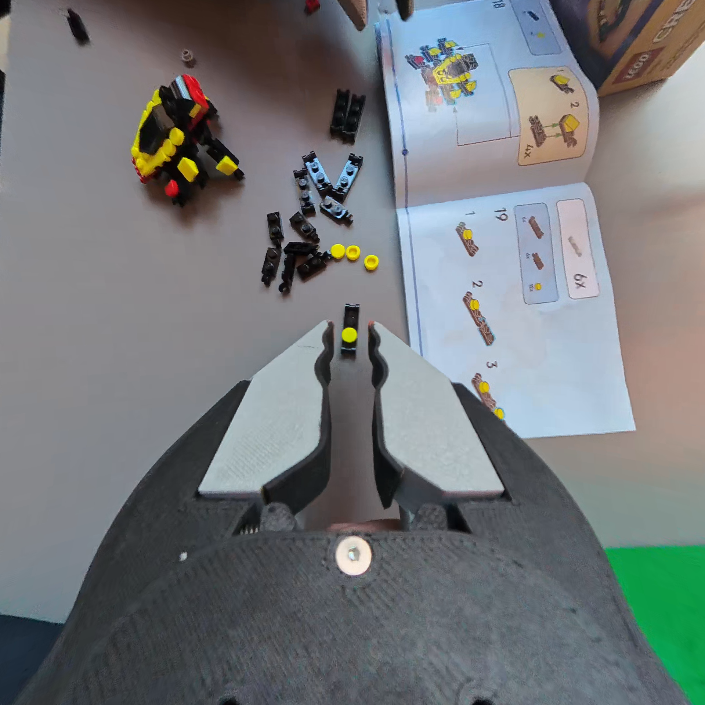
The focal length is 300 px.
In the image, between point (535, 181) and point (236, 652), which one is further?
point (535, 181)

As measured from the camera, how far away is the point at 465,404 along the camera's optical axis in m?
0.087

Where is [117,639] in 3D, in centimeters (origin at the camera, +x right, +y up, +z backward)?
(-3.2, -4.0, -4.1)

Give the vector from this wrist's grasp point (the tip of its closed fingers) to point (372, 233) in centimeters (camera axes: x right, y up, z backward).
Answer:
(1.2, 5.6, -2.0)

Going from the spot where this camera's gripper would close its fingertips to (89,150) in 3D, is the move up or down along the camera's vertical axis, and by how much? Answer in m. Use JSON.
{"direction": "up", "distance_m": 0.122}

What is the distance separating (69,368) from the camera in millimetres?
180

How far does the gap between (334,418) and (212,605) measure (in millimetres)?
118

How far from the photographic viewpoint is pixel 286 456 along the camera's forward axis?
71 millimetres

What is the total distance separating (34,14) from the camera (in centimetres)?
21.9

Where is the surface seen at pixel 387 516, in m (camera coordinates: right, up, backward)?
(0.018, -0.084, -0.152)

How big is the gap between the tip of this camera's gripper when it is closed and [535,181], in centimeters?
12.9

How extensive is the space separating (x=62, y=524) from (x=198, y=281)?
0.517ft

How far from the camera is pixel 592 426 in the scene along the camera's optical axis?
5.82 inches

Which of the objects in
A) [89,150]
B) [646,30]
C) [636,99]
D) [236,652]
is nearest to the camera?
[236,652]

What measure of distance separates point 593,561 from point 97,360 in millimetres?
237

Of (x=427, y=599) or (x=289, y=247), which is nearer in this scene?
(x=427, y=599)

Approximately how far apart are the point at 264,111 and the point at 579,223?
200 millimetres

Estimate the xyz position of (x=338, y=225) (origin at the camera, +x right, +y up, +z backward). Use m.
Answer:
(-0.008, 0.075, -0.175)

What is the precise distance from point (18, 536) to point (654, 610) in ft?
0.976

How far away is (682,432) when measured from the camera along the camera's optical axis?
0.144 meters

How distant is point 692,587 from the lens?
104 mm

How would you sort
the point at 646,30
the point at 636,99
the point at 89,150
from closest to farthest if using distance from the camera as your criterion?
1. the point at 646,30
2. the point at 636,99
3. the point at 89,150

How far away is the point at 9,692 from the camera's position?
0.136 m

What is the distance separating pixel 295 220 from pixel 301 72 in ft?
0.341

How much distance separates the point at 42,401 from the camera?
0.179 metres

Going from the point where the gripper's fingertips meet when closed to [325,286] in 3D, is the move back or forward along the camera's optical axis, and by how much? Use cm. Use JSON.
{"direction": "forward", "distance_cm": 1.9}
